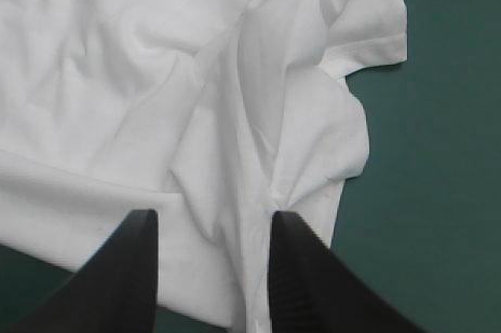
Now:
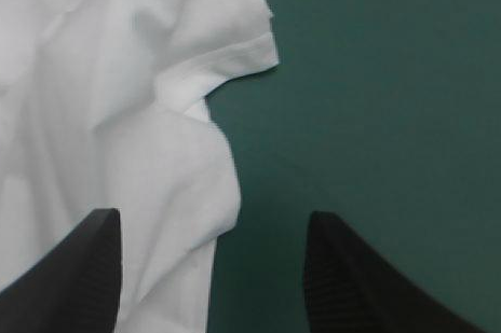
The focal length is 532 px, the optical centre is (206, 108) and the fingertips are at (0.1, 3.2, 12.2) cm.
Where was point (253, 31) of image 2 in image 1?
[392, 29]
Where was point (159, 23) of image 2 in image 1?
[332, 7]
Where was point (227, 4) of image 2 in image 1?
[376, 6]
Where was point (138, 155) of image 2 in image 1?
[301, 101]
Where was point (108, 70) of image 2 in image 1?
[301, 29]
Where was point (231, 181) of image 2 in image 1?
[364, 137]
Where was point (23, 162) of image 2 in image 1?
[211, 97]
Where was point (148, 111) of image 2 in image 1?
[313, 70]
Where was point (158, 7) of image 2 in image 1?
out of view
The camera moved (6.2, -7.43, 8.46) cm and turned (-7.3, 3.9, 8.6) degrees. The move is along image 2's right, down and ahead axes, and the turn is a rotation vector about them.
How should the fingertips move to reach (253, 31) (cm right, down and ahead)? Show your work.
In image 1: (392, 29)
Lens distortion: small
Corrected for the turn = (392, 29) rotated by (7.3, -3.9, -8.6) degrees = (338, -64)
Parallax in y = -64 - 31 = -95 px
Pixels from centre = -64 - 108 = -172 px
Depth = (focal length * move down - pixels from centre * move ahead) / parallax = (532 * (-7.43) - (-172) * 8.46) / (-95) = (-3952.76 - (-1455.12)) / (-95) = -2497.64 / (-95) = 26.3 cm
Right of the camera = (x - centre x) * depth / focal length = (253 - 206) * 26.3 / 532 = 2.3 cm
Down from the camera = (y - centre y) * depth / focal length = (31 - 108) * 26.3 / 532 = -3.8 cm
Offset = (right, down, depth) - fingertips = (2.3, -3.8, 26.3) - (0.1, 3.2, 12.2) = (2.2, -7.0, 14.1) cm
Between the fingers? no
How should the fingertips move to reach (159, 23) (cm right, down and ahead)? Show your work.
In image 1: (332, 7)
Lens distortion: small
Corrected for the turn = (332, 7) rotated by (7.3, -3.9, -8.6) degrees = (276, -79)
Parallax in x = 276 - 159 = 117 px
Pixels from centre = 276 - 206 = 70 px
Depth = (focal length * move right - pixels from centre * move ahead) / parallax = (532 * 6.2 - 70 * 8.46) / 117 = (3298.4 - 592.2) / 117 = 2706.2 / 117 = 23.1 cm
Right of the camera = (x - centre x) * depth / focal length = (159 - 206) * 23.1 / 532 = -2.0 cm
Down from the camera = (y - centre y) * depth / focal length = (23 - 108) * 23.1 / 532 = -3.7 cm
Offset = (right, down, depth) - fingertips = (-2.0, -3.7, 23.1) - (0.1, 3.2, 12.2) = (-2.1, -6.9, 10.9) cm
Between the fingers? no
